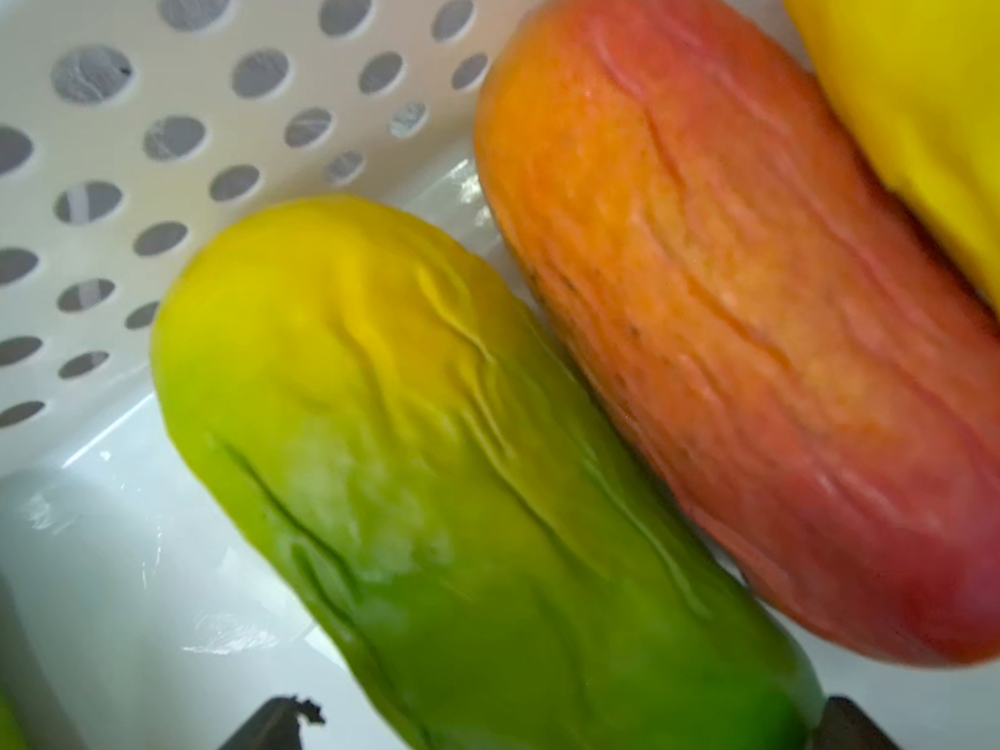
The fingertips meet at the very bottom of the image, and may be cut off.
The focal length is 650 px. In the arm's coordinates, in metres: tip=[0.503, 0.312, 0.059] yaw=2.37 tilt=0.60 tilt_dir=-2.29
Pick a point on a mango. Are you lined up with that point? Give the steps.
Mango: pixel (795, 357)
Spot straight below the gripper: (563, 732)
Gap right in the image ≈ 0.031 m
Gap up in the image ≈ 0.050 m
Image right, in the arm's axes = (cos(yaw), sin(yaw)) = (cos(2.37), sin(2.37)) = (-0.717, 0.697)
Image up, in the arm's axes = (-sin(yaw), cos(yaw)) = (-0.697, -0.717)
Move = gap right × image right + gap up × image up = 0.031 × (-0.717, 0.697) + 0.050 × (-0.697, -0.717) = (-0.057, -0.014) m
Goal = tip + move = (0.503, 0.312) + (-0.057, -0.014) = (0.446, 0.298) m
Distance to move = √((-0.057)² + (-0.014)²) = 0.059 m
Lined up (within 0.02 m)? 0.059 ≥ 0.02, so no
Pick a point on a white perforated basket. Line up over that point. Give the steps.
White perforated basket: pixel (220, 25)
Spot straight below the gripper: (563, 732)
Gap right in the image ≈ -0.043 m
Gap up in the image ≈ 0.087 m
Image right, in the arm's axes = (cos(yaw), sin(yaw)) = (cos(2.37), sin(2.37)) = (-0.717, 0.697)
Image up, in the arm's axes = (-sin(yaw), cos(yaw)) = (-0.697, -0.717)
Move = gap right × image right + gap up × image up = -0.043 × (-0.717, 0.697) + 0.087 × (-0.697, -0.717) = (-0.030, -0.092) m
Goal = tip + move = (0.503, 0.312) + (-0.030, -0.092) = (0.473, 0.220) m
Distance to move = √((-0.030)² + (-0.092)²) = 0.097 m
Already lined up (within 0.02 m)? 0.097 ≥ 0.02, so no
